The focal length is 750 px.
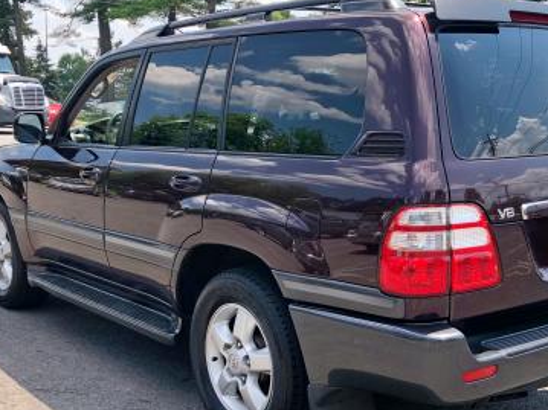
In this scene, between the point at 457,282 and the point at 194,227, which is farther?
the point at 194,227

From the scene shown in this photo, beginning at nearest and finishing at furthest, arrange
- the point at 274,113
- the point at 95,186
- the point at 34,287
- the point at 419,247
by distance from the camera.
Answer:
the point at 419,247, the point at 274,113, the point at 95,186, the point at 34,287

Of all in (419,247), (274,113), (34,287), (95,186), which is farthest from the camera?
(34,287)

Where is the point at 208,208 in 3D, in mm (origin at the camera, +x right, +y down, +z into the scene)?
(-300, 15, 3513)

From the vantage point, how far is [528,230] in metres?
2.88

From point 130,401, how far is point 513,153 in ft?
7.66

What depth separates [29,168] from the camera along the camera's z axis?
522 centimetres

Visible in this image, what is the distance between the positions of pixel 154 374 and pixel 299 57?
81.6 inches

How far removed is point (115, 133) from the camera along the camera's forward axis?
4.48 meters

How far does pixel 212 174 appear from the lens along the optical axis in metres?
3.55

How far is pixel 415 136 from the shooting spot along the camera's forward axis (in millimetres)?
2775

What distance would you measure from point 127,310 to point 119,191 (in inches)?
25.9

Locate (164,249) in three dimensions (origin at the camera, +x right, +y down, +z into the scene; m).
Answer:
(-0.55, 0.22, 3.85)

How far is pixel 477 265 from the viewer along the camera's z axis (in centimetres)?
274

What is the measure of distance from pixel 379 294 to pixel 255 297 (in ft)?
2.19

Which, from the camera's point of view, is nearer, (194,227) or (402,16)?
(402,16)

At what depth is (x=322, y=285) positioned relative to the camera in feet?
9.59

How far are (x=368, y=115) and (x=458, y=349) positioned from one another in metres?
0.97

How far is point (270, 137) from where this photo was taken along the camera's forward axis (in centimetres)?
339

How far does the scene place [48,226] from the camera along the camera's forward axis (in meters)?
4.99

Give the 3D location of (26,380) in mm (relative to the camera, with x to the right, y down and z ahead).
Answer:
(-1365, 975, 4267)

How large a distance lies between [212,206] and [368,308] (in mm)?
1021

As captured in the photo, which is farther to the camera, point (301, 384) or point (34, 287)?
point (34, 287)
